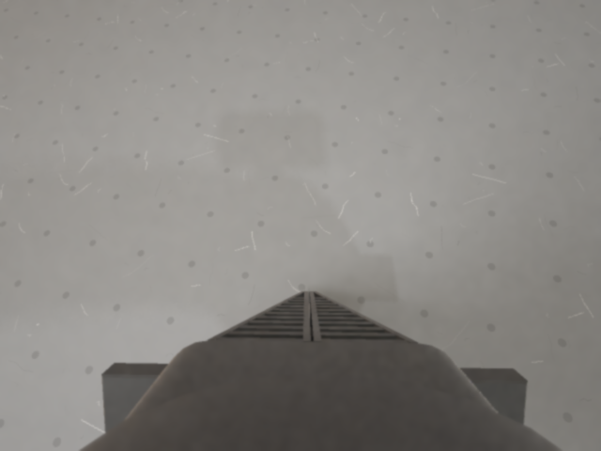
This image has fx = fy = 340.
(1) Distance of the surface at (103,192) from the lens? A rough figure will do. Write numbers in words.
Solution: One hundred ninety-seven millimetres.
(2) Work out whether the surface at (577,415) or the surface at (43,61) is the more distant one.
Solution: The surface at (43,61).
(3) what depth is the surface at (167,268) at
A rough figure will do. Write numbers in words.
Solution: One hundred seventy-five millimetres.
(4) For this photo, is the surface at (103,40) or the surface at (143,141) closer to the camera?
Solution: The surface at (143,141).
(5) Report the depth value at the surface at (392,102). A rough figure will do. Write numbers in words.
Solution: Two hundred ten millimetres.
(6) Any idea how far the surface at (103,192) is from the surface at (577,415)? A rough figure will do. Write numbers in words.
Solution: Two hundred fifty-three millimetres.
